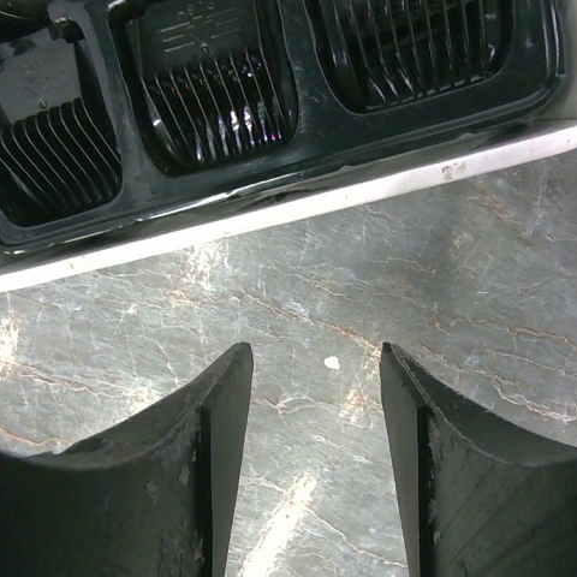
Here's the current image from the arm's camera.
The separation between the fingertips and the black tray located at column 125, row 113 measures 96 millimeters.
